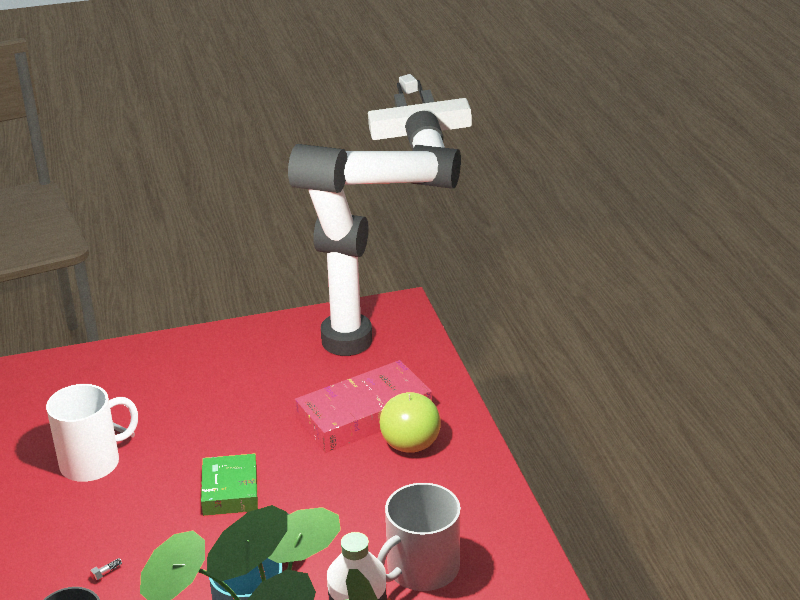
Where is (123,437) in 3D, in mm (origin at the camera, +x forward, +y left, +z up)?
(1781, 381, -190)

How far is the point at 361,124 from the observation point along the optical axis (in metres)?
4.664

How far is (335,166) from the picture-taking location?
5.644 feet

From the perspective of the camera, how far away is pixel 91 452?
172.3 centimetres

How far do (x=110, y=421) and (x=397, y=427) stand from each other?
386mm

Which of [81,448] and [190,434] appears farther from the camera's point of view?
[190,434]

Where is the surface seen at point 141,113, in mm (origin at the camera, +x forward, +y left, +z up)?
(4778, 957, 690)

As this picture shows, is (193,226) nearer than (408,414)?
No

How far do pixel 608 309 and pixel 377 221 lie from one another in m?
0.838

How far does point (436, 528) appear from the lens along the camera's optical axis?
1.624 metres

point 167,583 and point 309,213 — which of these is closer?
point 167,583

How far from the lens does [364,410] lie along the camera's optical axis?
1803 mm

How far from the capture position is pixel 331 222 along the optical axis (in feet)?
5.997

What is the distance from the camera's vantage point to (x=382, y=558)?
4.980ft

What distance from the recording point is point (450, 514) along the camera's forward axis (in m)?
1.592

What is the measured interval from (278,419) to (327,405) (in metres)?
0.083

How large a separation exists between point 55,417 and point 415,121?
71.2cm
